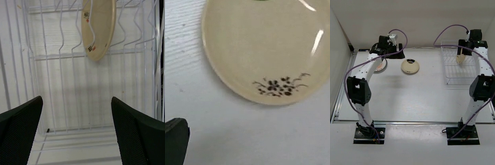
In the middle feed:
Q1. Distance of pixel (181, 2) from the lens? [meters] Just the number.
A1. 0.329

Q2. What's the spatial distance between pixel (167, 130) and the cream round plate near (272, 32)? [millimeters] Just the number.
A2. 235

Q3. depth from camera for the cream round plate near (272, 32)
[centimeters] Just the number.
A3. 34.6

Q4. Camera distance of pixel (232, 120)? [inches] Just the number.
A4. 13.3

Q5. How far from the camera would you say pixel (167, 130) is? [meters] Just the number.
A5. 0.132

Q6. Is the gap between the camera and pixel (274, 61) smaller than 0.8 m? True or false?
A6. True

